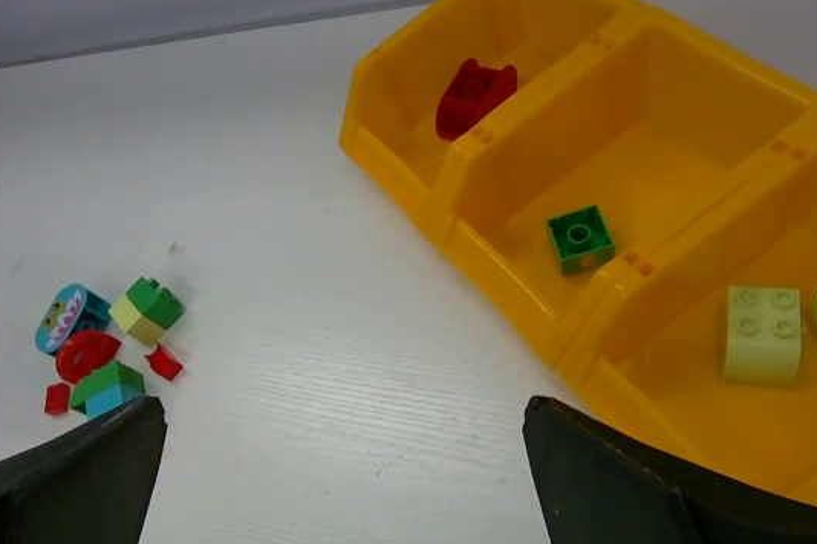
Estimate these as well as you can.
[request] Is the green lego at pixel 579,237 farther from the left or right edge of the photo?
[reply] left
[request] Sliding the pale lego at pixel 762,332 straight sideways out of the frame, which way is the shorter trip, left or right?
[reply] right
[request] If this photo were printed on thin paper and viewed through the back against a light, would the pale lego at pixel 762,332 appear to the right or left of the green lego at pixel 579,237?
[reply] left
